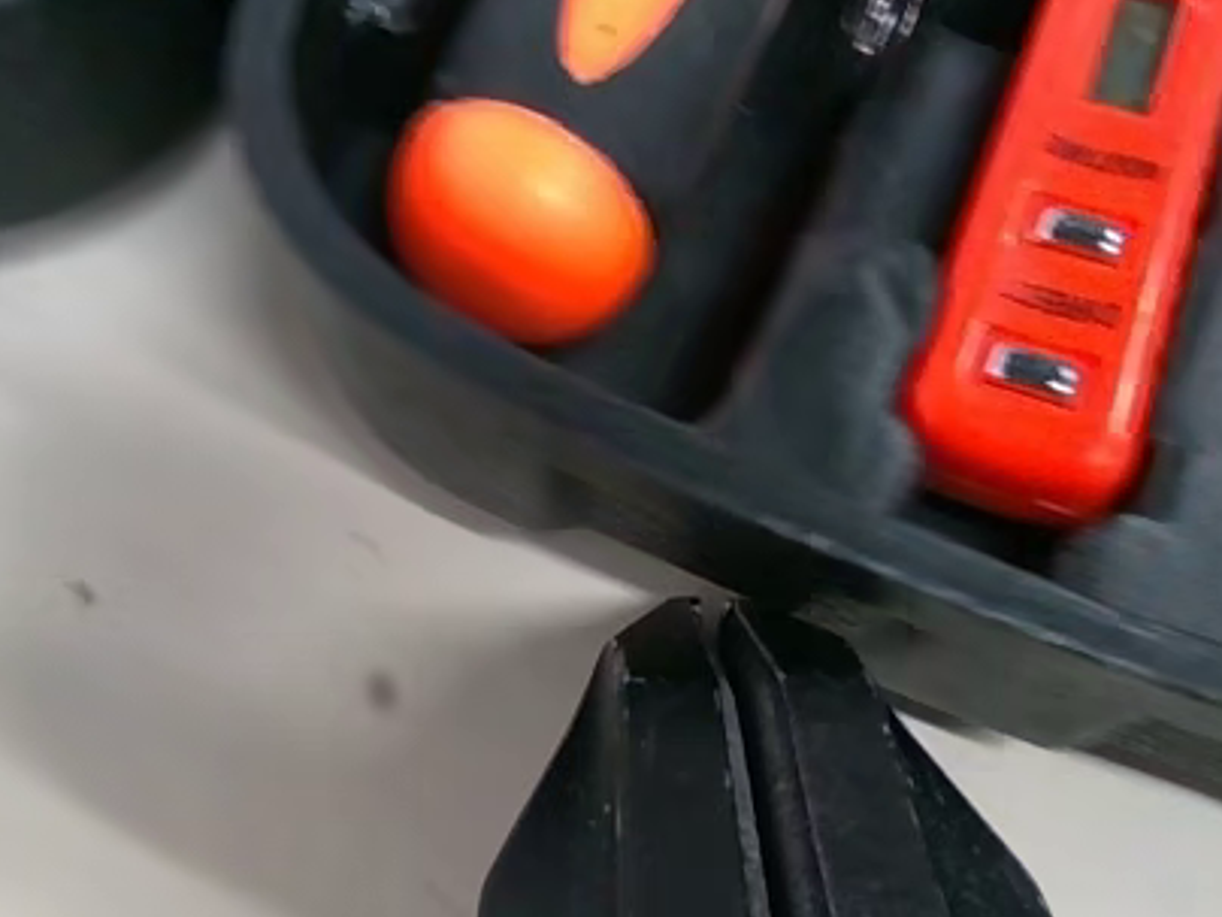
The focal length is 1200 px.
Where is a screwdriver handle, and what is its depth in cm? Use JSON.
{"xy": [555, 125], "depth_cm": 9.0}
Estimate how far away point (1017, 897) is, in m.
0.067
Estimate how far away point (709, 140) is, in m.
0.101
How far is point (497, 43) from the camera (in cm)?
9.3
